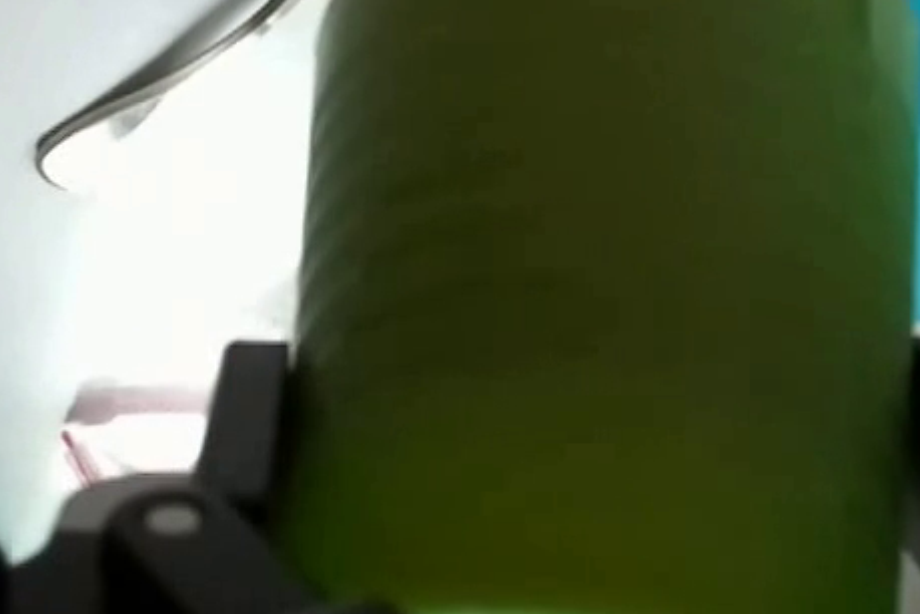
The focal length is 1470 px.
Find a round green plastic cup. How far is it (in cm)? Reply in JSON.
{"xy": [608, 233], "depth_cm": 13.5}
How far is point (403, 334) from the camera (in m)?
0.139
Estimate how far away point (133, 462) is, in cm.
54.1
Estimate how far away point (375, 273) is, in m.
0.144
